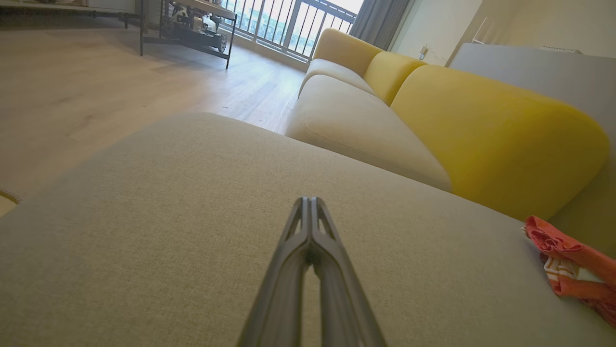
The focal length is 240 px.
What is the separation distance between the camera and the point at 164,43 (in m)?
1.807

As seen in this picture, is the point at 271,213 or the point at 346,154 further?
the point at 346,154

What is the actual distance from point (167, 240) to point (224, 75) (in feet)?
6.283

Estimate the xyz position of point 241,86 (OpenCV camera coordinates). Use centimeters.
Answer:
(-50.8, -60.9, 179.9)

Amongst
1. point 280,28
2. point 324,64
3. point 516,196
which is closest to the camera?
point 516,196

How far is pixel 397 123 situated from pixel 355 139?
1.386ft

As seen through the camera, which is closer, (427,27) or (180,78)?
(180,78)

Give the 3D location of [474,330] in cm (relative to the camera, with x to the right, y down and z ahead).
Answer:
(17.9, 17.7, 23.9)

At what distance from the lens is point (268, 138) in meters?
0.447

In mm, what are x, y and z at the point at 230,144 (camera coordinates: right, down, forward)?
(-124, -34, 380)

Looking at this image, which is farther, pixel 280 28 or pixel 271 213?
pixel 280 28

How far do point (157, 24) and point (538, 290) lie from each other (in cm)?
279.9

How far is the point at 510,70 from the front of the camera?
109.3cm

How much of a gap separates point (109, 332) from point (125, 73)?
1.603 metres

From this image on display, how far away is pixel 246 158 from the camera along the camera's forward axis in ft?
1.166

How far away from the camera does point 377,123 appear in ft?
3.026

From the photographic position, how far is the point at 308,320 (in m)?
0.193

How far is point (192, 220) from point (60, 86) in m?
1.314

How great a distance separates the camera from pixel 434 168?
0.787 meters

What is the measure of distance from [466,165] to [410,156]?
190 mm

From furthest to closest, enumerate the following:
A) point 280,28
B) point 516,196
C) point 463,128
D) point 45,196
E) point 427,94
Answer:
1. point 280,28
2. point 427,94
3. point 463,128
4. point 516,196
5. point 45,196

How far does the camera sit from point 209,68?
1.902m

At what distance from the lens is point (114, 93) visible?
1106 millimetres
